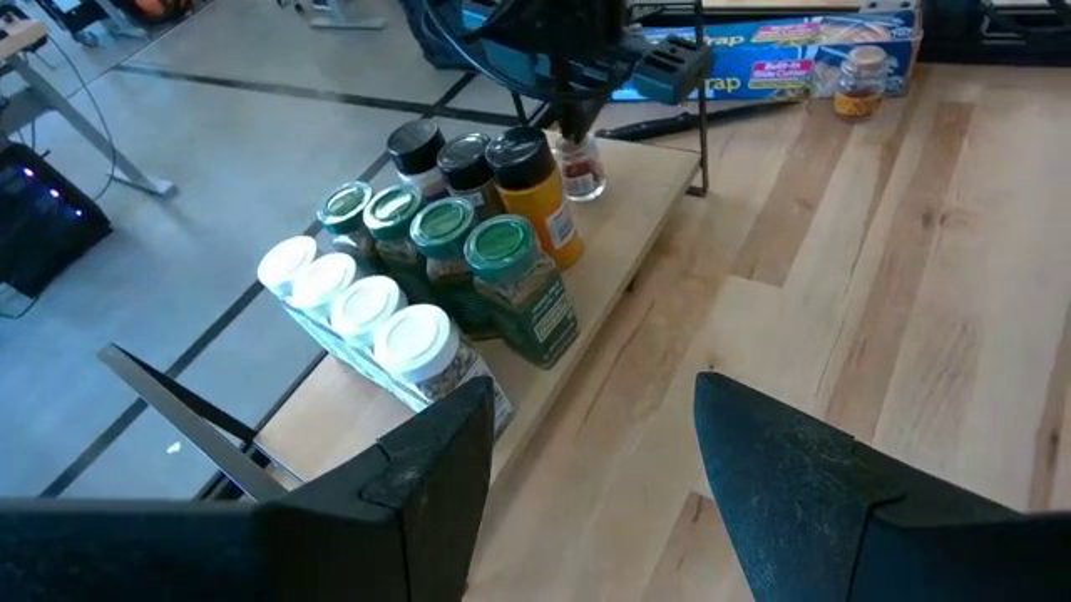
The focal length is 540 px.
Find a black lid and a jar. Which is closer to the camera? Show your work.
Black lid: pixel (519, 153), depth ≈ 36.7 cm
Jar: pixel (519, 278), depth ≈ 32.2 cm
Compare the depths: 32.2 < 36.7
Closer to the camera: jar
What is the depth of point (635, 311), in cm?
45.2
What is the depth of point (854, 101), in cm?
50.5
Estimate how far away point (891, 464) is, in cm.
6.7
